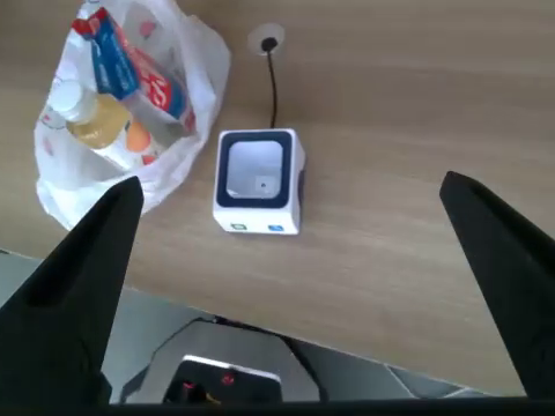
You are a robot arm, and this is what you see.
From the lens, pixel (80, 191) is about 44.3 cm away.
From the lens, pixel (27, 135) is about 58.6 cm away.
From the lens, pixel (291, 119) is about 51.3 cm away.
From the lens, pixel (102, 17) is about 45.1 cm away.
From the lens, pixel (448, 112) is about 47.6 cm away.
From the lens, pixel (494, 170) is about 44.4 cm away.
